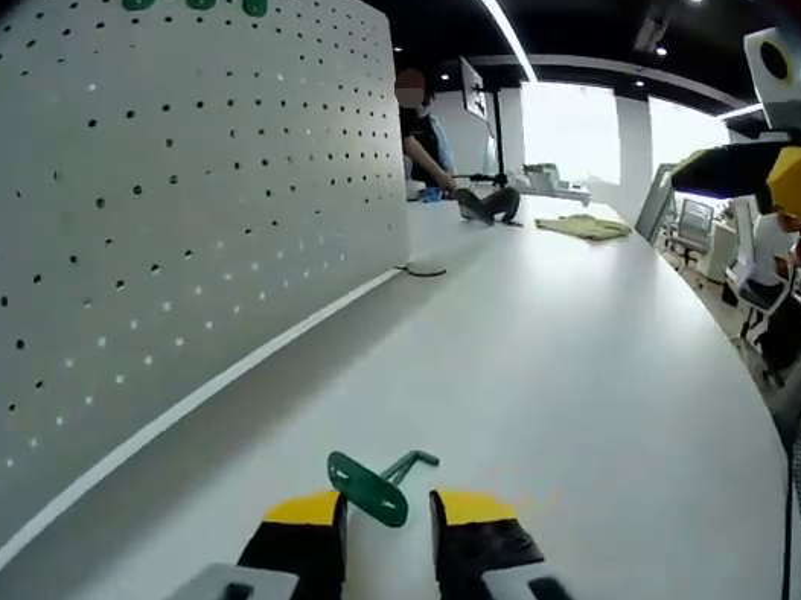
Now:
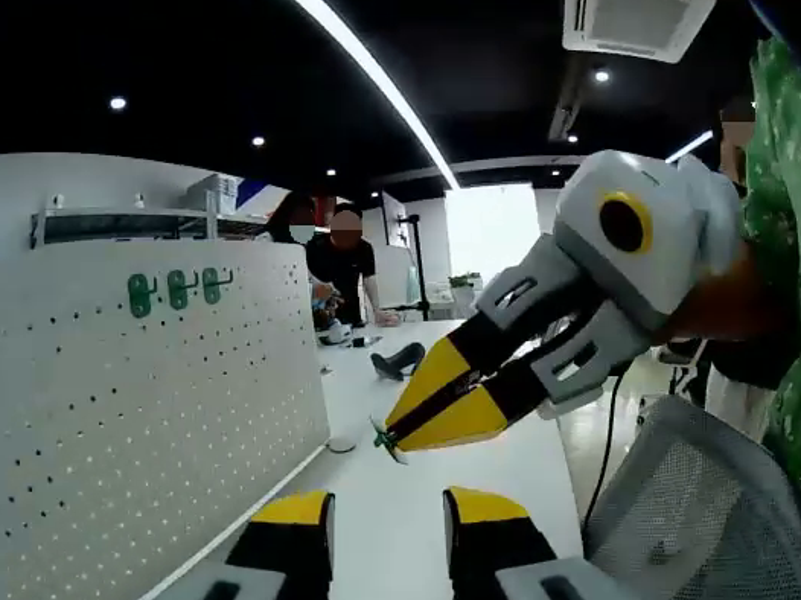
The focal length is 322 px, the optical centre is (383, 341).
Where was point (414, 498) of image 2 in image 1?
[555, 339]
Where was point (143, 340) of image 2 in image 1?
[131, 33]
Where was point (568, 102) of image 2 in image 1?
[658, 15]
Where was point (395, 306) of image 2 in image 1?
[470, 175]
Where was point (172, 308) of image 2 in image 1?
[190, 5]
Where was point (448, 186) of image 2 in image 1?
[525, 77]
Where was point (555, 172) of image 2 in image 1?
[639, 83]
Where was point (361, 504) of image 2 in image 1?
[469, 339]
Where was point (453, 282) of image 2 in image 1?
[528, 169]
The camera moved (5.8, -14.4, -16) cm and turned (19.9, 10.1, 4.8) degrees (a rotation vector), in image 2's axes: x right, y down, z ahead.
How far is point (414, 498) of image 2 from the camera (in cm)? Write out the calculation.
Same point in image 1: (555, 339)
Lens distortion: too large to triangulate
Depth by eye: about 40.6 cm
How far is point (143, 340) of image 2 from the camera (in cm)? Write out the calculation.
Same point in image 1: (131, 33)
Lens distortion: too large to triangulate
Depth by eye: about 26.0 cm
